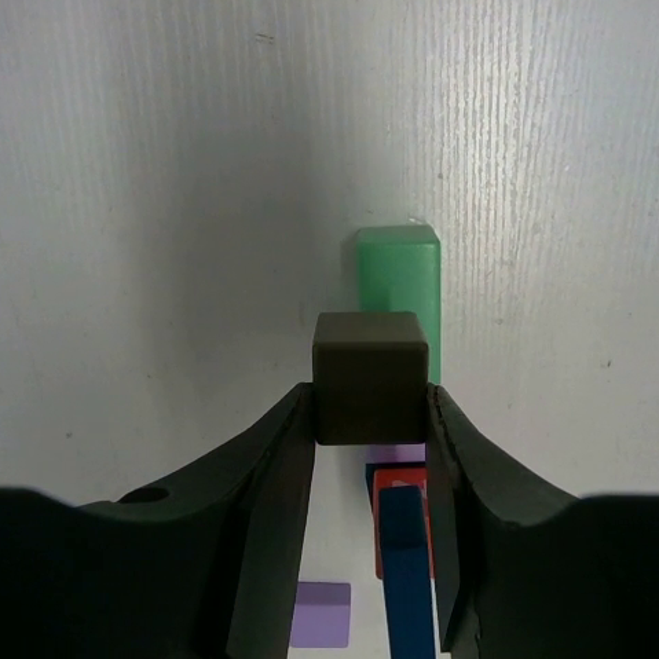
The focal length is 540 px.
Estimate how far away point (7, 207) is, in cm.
20.4
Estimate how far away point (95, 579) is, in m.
0.045
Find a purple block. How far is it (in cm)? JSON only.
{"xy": [319, 625], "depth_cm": 26.7}
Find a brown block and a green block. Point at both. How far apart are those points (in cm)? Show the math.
Brown block: pixel (369, 355), depth ≈ 13.6 cm
Green block: pixel (399, 256), depth ≈ 18.5 cm
Offset in the image plane ≈ 3.3 cm
Depth offset = 18.5 − 13.6 = 4.9 cm
Distance = √(offset in the image plane² + depth offset²) = √(3.3² + 4.9²) = 5.9 cm
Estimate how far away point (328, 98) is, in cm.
19.4
